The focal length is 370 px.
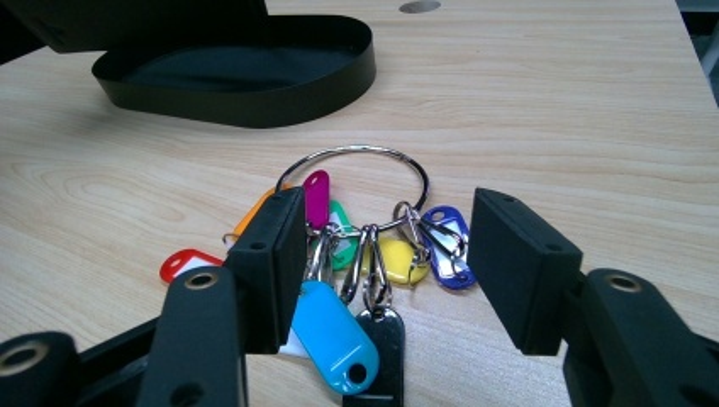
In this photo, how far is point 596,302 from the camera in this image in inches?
2.52

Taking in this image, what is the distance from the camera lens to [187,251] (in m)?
0.19

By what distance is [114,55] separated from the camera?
0.39 m

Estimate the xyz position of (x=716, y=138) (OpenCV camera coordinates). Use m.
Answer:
(0.200, -0.036, 0.205)

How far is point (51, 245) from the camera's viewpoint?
0.22m

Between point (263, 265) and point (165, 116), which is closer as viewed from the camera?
point (263, 265)

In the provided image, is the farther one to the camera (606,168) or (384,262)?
(606,168)

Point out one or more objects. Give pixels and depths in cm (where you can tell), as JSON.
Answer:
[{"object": "cyan tag", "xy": [334, 334], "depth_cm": 13.8}, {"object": "large metal key ring", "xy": [356, 182]}]

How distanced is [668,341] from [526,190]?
5.93 inches

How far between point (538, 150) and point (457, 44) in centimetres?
17.3

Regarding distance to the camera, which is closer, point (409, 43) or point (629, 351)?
point (629, 351)

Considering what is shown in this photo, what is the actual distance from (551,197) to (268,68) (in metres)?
0.28

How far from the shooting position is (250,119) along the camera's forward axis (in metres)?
0.28

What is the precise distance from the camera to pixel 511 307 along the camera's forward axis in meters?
0.08

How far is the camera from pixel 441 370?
13.6 cm

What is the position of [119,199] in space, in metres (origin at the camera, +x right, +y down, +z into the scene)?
(-0.158, -0.003, 0.242)

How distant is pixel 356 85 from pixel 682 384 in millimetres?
270

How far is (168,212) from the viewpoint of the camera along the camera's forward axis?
224mm
